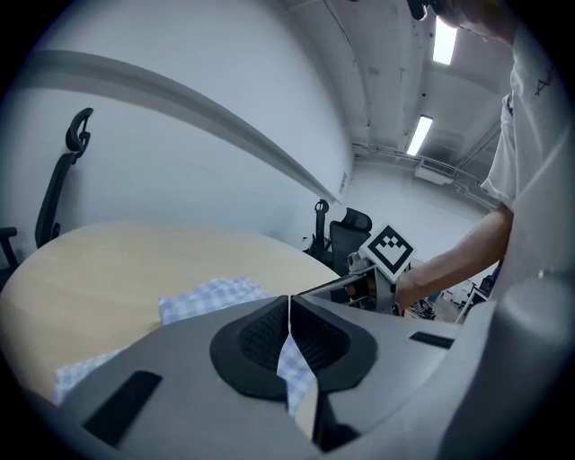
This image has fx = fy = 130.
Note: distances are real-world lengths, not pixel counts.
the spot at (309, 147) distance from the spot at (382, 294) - 191 centimetres
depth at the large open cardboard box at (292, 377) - Large open cardboard box not found
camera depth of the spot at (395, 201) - 325 centimetres
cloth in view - True
